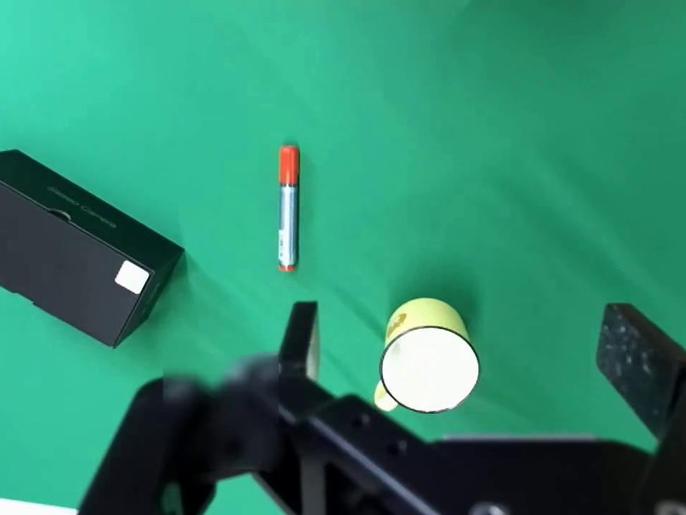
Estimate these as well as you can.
How far from the camera would you say the point at (160,170) is (centimetres)? Leave out the unit. 55.7
From the camera, how far is the point at (49,463) (centimetres)? Leave out the unit. 70.6
How far apart are the point at (419,97) and the point at (673,124) in real space, point to point (centimetres)? Leave out the unit. 24.2
Report the depth value at the point at (253,97). I need it in centimetres. Leave out the unit. 52.2
What is the direct line distance between the point at (49,463) and the point at (96,81) (centimetres)? Leave out the unit. 49.8
distance camera the point at (673,124)
I need it in centimetres. Leave out the unit. 48.5
